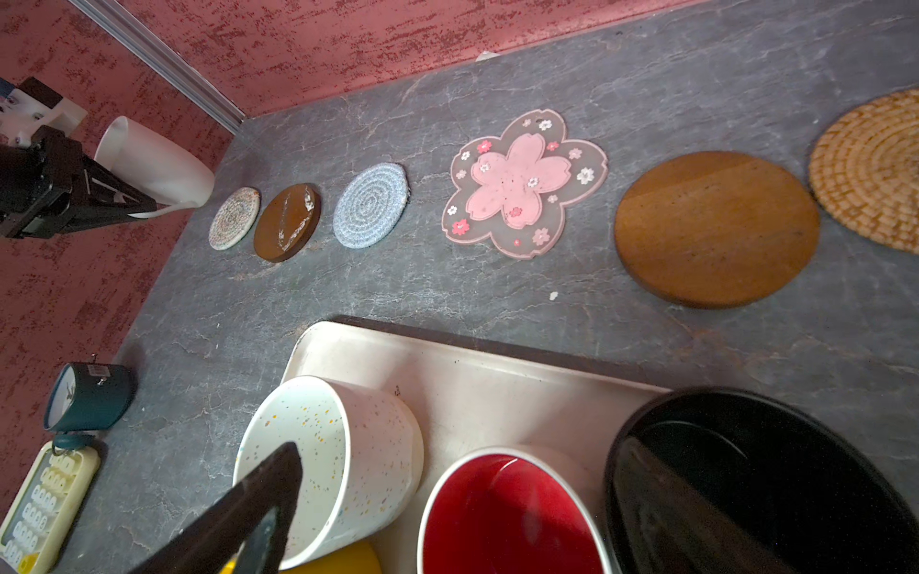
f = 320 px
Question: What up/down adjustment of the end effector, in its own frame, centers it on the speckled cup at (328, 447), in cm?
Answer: Down by 14.0 cm

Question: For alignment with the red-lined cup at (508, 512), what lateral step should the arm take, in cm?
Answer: Right by 3.4 cm

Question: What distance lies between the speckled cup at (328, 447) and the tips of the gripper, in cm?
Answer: About 20.7 cm

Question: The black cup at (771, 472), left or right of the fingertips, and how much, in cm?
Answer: Right by 15.1 cm

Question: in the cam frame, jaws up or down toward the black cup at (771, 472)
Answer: Down

